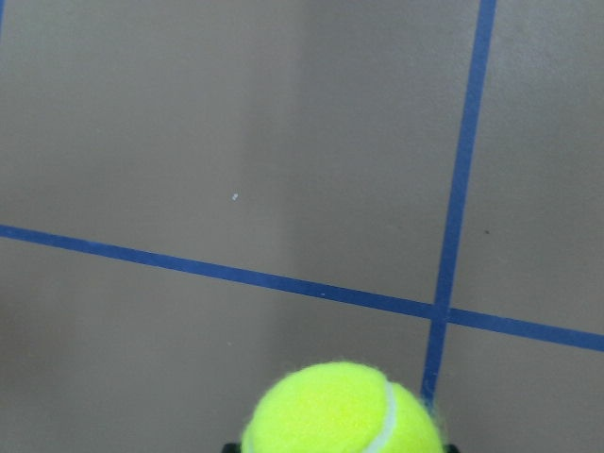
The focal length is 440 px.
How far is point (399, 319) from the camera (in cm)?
29.3
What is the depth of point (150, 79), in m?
0.341
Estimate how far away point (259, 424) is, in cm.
14.1
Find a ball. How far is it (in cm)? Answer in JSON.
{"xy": [334, 406], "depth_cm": 13.5}
